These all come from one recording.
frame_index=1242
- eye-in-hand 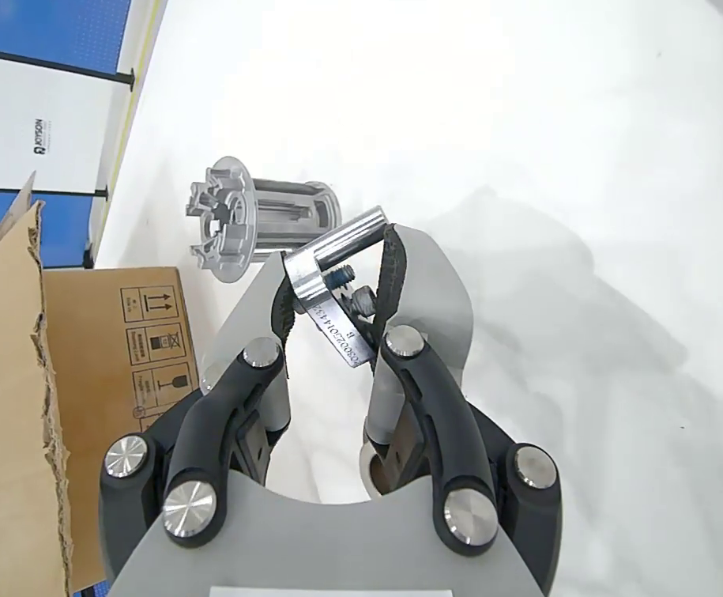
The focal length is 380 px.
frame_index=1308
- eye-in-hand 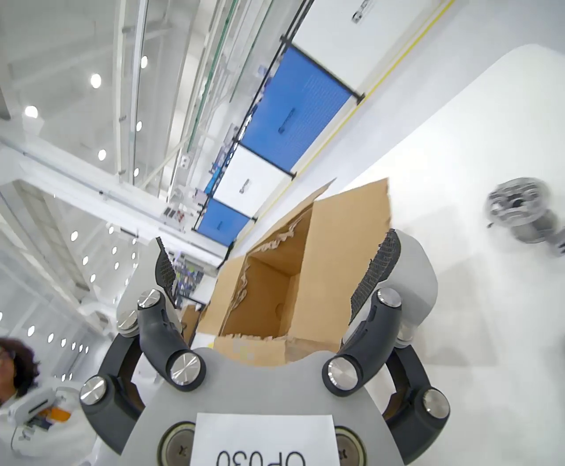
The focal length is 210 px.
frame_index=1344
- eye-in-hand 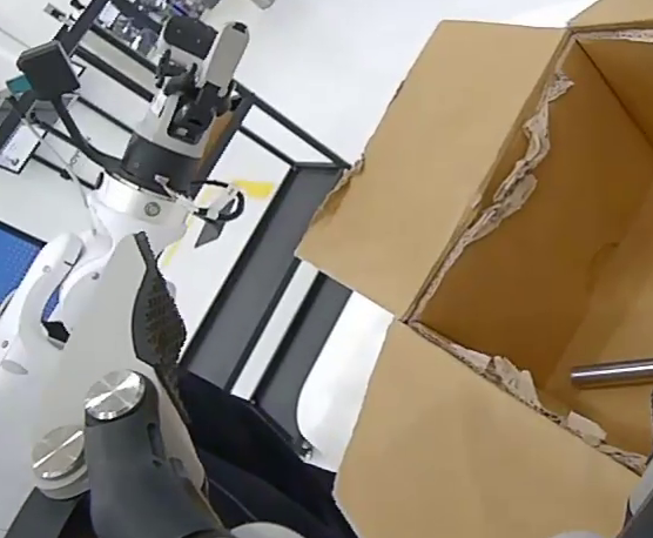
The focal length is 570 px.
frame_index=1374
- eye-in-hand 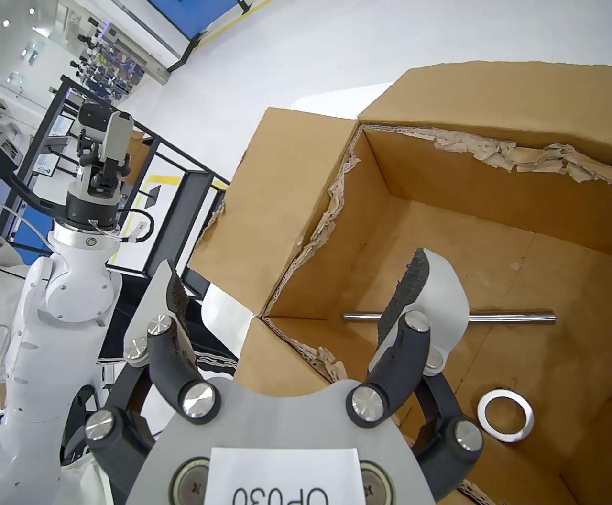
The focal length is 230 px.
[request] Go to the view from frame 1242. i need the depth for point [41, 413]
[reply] 0.199m
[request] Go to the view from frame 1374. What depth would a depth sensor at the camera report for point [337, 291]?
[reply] 0.338m
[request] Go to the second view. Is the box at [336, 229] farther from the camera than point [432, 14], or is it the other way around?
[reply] point [432, 14]
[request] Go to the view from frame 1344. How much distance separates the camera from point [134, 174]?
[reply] 0.480m
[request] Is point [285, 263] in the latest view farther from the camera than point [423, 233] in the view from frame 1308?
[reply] nope
